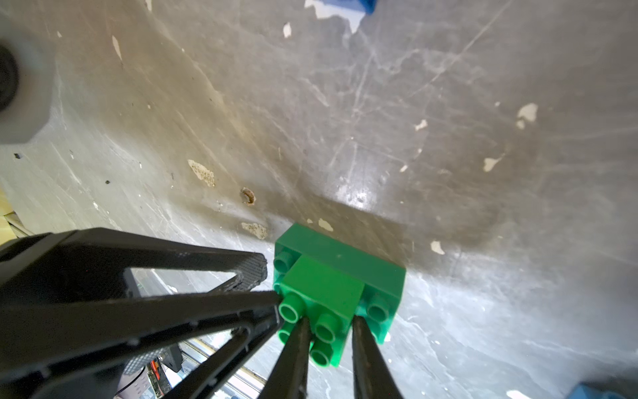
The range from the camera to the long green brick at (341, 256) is 3.9 inches.
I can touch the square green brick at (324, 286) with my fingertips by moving 0.1 inches to the left, 0.7 inches up and 0.2 inches forward.
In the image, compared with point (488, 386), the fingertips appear higher.
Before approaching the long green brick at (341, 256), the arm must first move 0.2 inches to the right and 0.9 inches up.
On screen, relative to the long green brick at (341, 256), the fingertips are lower.
